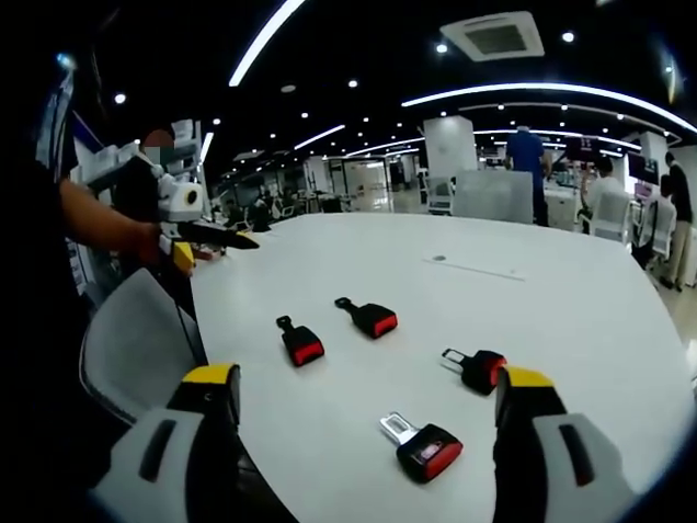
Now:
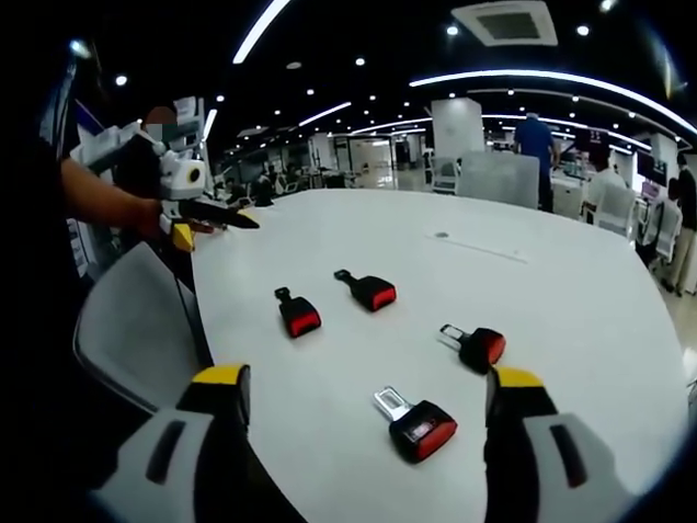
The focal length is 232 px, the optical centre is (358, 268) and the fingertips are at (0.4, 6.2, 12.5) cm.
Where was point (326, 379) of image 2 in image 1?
[332, 407]
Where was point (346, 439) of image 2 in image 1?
[355, 463]
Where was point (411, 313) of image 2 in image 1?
[412, 338]
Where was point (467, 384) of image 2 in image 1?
[471, 405]
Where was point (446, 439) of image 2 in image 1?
[452, 459]
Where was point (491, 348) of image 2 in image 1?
[493, 369]
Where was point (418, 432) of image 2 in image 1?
[425, 454]
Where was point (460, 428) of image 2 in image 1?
[466, 448]
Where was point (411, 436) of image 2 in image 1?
[418, 458]
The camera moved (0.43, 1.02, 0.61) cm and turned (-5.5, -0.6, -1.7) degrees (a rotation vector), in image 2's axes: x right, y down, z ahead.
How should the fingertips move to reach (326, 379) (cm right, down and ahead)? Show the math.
Match in image 1: (332, 407)
Lens distortion: too large to triangulate
Depth ≈ 24.6 cm
Right of the camera ≈ -3.8 cm
Down from the camera ≈ 13.0 cm
From the fingertips = (right, down, depth) − fingertips = (-3.8, 13.0, 24.6) − (0.4, 6.2, 12.5) = (-4.2, 6.8, 12.1) cm
Between the fingers? no
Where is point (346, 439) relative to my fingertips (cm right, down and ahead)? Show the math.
Match in image 1: (355, 463)
Lens distortion: too large to triangulate
Depth ≈ 17.6 cm
Right of the camera ≈ -1.1 cm
Down from the camera ≈ 16.2 cm
From the fingertips = (right, down, depth) − fingertips = (-1.1, 16.2, 17.6) − (0.4, 6.2, 12.5) = (-1.5, 10.0, 5.1) cm
Between the fingers? no
